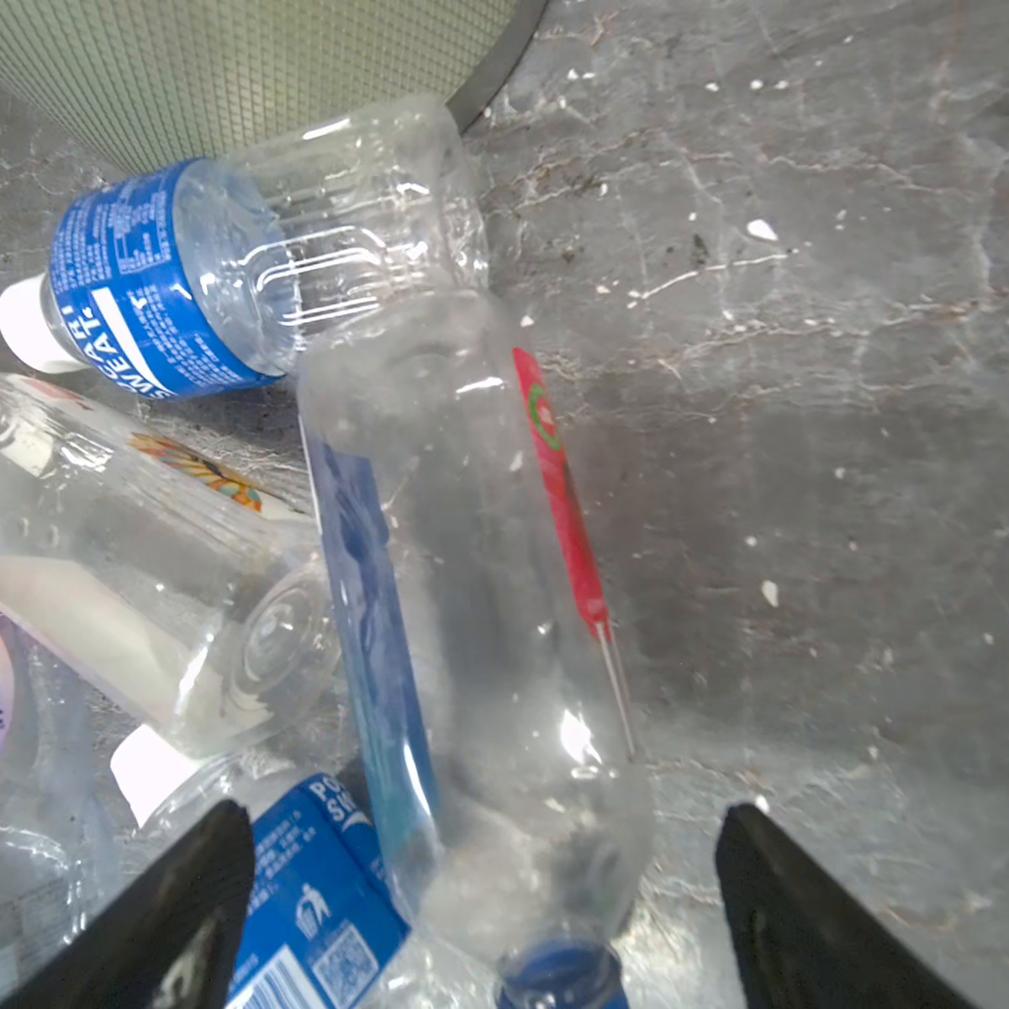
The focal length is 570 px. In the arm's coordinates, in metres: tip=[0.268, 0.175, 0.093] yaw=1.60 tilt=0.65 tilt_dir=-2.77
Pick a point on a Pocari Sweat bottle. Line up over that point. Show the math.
Pocari Sweat bottle: at (217, 257)
Going straight down, the gripper lands at: (511, 779)
Gap right in the picture ≈ -0.081 m
Gap up in the picture ≈ 0.119 m
Picture right, in the arm's axes = (cos(yaw), sin(yaw)) = (cos(1.60), sin(1.60)) = (-0.029, 1.000)
Picture up, in the arm's axes = (-sin(yaw), cos(yaw)) = (-1.000, -0.029)
Move = gap right × picture right + gap up × picture up = -0.081 × (-0.029, 1.000) + 0.119 × (-1.000, -0.029) = (-0.117, -0.084) m
Target = tip + move = (0.268, 0.175) + (-0.117, -0.084) = (0.151, 0.091) m
Length of the move = √((-0.117)² + (-0.084)²) = 0.144 m
Lined up to begin with (within 0.02 m)? 0.144 ≥ 0.02, so no
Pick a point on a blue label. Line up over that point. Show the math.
Blue label: at (133, 317)
Going straight down, the gripper lands at: (511, 779)
Gap right in the picture ≈ -0.109 m
Gap up in the picture ≈ 0.108 m
Picture right, in the arm's axes = (cos(yaw), sin(yaw)) = (cos(1.60), sin(1.60)) = (-0.029, 1.000)
Picture up, in the arm's axes = (-sin(yaw), cos(yaw)) = (-1.000, -0.029)
Move = gap right × picture right + gap up × picture up = -0.109 × (-0.029, 1.000) + 0.108 × (-1.000, -0.029) = (-0.105, -0.112) m
Target = tip + move = (0.268, 0.175) + (-0.105, -0.112) = (0.163, 0.063) m
Length of the move = √((-0.105)² + (-0.112)²) = 0.154 m
Lined up to begin with (within 0.02 m)? 0.154 ≥ 0.02, so no
